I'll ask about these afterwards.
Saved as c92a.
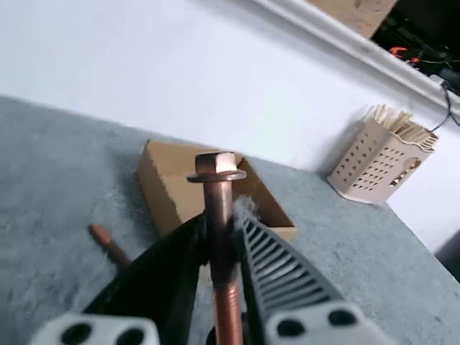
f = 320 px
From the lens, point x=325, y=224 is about 52.3 cm away.
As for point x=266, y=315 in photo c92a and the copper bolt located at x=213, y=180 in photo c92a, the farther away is the copper bolt located at x=213, y=180 in photo c92a.
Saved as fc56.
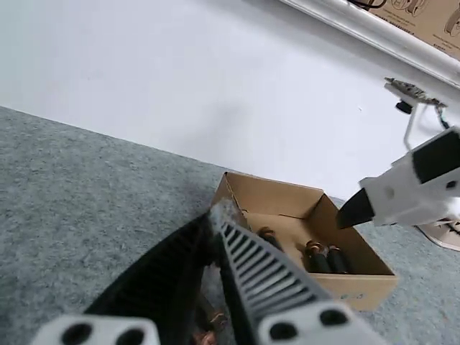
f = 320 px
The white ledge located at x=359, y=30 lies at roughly 41.0 cm from the camera.
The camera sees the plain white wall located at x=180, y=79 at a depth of 42.1 cm.
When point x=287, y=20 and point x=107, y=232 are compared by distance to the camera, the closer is point x=107, y=232.
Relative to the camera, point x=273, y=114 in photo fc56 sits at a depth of 47.3 cm.
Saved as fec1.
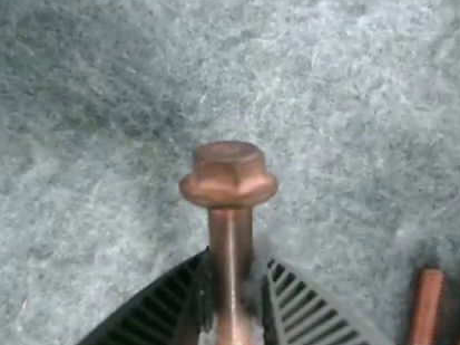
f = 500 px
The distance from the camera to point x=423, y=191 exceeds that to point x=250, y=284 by 5.4 cm.
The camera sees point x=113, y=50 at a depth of 16.7 cm.
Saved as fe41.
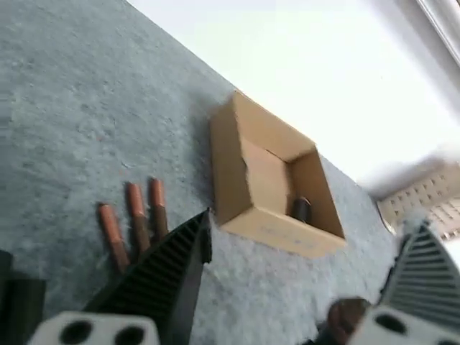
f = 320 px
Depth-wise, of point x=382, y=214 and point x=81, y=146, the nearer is point x=81, y=146.
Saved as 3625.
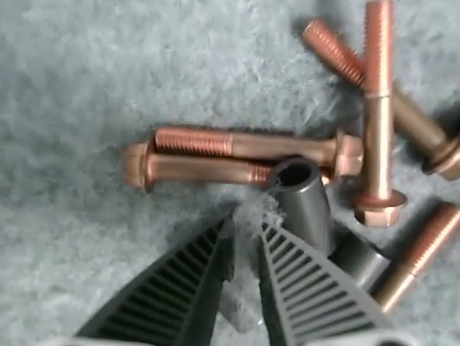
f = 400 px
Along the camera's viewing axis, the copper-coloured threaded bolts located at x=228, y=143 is 14.4 cm out.
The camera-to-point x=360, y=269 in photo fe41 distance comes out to 45.9 cm.
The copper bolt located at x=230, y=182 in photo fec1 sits 11.1 cm from the camera.
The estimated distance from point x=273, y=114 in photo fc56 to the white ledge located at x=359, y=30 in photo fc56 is 15.1 cm.
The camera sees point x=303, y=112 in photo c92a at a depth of 60.9 cm.
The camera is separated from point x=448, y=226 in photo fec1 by 17.2 cm.
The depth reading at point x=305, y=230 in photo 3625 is 13.6 cm.
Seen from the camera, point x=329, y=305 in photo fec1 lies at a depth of 10.5 cm.
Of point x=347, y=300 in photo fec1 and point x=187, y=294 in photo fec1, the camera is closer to point x=187, y=294 in photo fec1.
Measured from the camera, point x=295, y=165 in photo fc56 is 52.6 cm away.
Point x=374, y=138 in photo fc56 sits 52.9 cm from the camera.
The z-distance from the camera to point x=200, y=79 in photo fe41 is 42.4 cm.
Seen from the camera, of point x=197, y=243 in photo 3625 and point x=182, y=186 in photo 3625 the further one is point x=182, y=186 in photo 3625.
